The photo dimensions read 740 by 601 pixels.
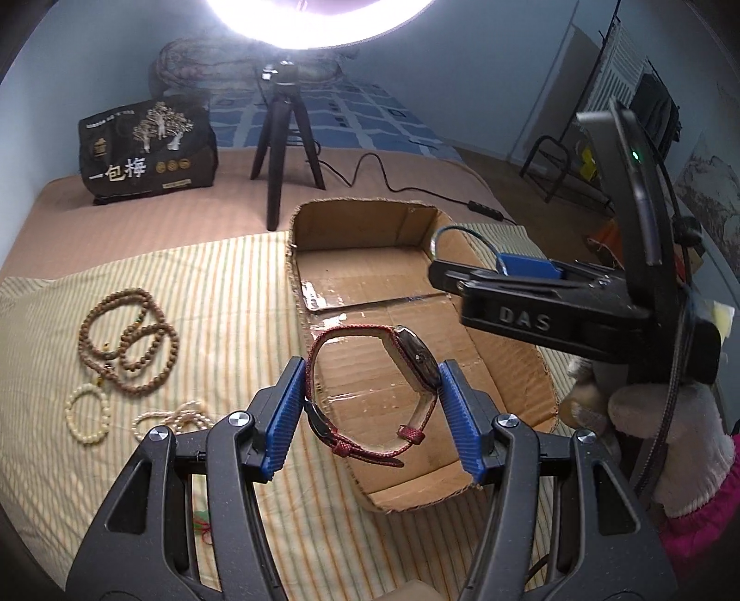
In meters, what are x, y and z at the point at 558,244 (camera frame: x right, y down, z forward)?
(0.972, -0.252, 1.235)

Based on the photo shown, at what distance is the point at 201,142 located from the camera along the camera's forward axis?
0.974 ft

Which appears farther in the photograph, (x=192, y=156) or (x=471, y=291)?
(x=192, y=156)

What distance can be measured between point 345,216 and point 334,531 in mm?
280

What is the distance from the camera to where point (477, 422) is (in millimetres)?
75

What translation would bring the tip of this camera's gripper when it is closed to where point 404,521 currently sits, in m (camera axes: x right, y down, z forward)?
(0.026, 0.134, 0.030)

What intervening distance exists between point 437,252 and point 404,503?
10.08 inches

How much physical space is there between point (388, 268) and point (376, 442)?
0.596ft

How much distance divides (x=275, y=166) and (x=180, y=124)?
16.5cm

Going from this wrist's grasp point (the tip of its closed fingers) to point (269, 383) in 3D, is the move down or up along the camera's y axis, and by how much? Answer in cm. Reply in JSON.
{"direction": "down", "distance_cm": 3.6}

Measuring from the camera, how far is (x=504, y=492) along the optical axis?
48 mm

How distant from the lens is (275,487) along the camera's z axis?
158mm

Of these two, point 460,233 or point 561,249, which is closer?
point 460,233

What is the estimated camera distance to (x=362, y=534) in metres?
0.149

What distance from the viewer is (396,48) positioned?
1089 millimetres

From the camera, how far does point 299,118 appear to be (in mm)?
292

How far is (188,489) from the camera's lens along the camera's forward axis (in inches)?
2.20

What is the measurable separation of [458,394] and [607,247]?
1753mm

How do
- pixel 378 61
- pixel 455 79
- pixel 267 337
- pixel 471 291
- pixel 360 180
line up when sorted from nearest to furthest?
pixel 471 291
pixel 267 337
pixel 360 180
pixel 378 61
pixel 455 79

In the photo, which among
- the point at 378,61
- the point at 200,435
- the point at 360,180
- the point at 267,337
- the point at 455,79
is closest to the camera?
the point at 200,435

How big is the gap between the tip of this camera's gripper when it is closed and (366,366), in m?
0.109

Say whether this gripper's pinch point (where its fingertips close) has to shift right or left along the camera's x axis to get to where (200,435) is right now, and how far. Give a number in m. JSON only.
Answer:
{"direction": "left", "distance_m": 0.051}

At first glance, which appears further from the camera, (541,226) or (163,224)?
(541,226)

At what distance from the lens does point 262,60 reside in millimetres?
691

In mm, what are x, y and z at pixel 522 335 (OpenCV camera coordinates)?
(59, 16, 99)

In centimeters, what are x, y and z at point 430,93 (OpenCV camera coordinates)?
(35.1, -116.9, 134.3)

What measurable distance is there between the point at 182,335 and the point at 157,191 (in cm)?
26.1
